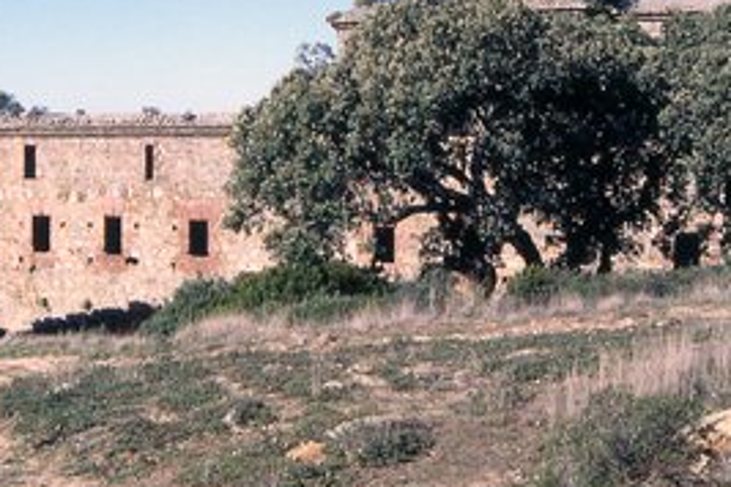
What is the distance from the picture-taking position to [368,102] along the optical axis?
75.1 ft

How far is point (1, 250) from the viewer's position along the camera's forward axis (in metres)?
32.6

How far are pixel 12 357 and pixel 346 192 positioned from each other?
7.12 m

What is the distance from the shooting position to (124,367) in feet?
55.4

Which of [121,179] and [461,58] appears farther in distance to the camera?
[121,179]

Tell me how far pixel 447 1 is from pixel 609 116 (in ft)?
12.4

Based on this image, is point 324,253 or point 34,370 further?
point 324,253

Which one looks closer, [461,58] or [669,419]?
[669,419]

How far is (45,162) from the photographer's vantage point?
32.0 meters

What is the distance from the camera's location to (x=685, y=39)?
25790 millimetres

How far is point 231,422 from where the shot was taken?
13.1 m

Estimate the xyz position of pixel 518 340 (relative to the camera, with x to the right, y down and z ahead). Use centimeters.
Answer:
(189, 119, 1623)

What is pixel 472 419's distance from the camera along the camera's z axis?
40.1ft

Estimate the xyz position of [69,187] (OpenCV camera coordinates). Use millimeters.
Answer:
(-7348, -1392, 31820)

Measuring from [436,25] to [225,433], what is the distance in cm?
1229

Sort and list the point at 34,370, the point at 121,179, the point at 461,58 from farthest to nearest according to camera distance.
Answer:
the point at 121,179 > the point at 461,58 > the point at 34,370

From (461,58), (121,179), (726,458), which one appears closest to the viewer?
(726,458)

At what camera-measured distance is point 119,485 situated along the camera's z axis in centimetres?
1168

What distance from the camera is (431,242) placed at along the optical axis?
2526 cm

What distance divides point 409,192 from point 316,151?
7.76 feet

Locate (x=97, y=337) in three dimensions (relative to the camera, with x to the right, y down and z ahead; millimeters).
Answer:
(-4376, 1533, 21064)

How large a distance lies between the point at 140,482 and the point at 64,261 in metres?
21.1

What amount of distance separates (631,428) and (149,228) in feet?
74.1
